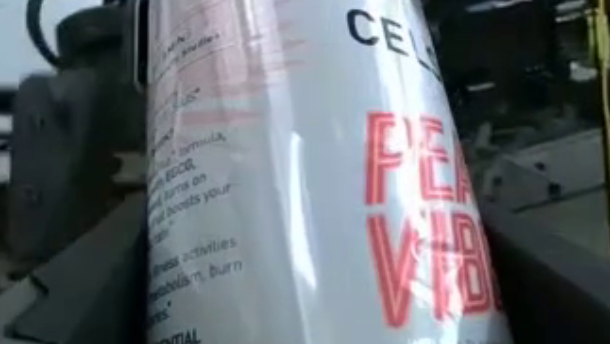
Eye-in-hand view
If you stretched a string from the spot at pixel (603, 16) straight to the spot at pixel (423, 339), how long would it be? About 264.4 cm.
Compute the depth of the spot at pixel (363, 127) in camera coordinates. About 8.5 cm.
Can you tell me which is farther away, the spot at pixel (153, 282) or the spot at pixel (482, 120)? The spot at pixel (482, 120).
Distance of the spot at pixel (603, 16) from the lens? About 238.0 cm.
